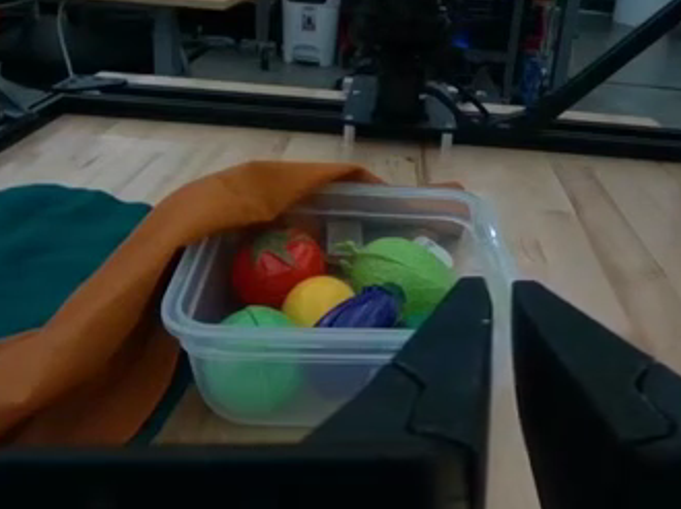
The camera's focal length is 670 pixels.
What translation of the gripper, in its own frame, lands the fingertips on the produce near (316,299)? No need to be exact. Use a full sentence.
You'd move 8 centimeters to the left, 12 centimeters down and 22 centimeters forward.

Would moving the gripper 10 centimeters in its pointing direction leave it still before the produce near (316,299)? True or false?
true

